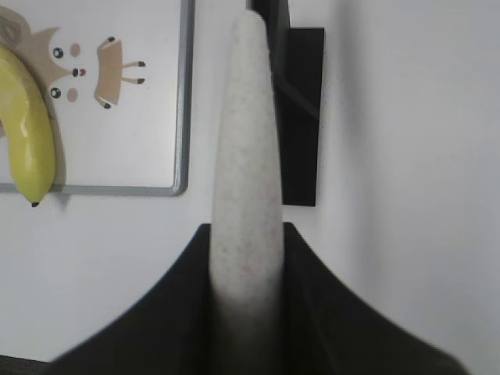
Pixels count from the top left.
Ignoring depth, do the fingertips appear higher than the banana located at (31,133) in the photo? no
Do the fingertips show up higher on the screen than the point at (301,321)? yes
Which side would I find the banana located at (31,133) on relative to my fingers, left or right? left
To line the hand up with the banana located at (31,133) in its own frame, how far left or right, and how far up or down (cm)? left 18.3 centimetres, down 3.3 centimetres
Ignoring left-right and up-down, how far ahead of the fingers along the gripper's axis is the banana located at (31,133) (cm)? 22.4 centimetres
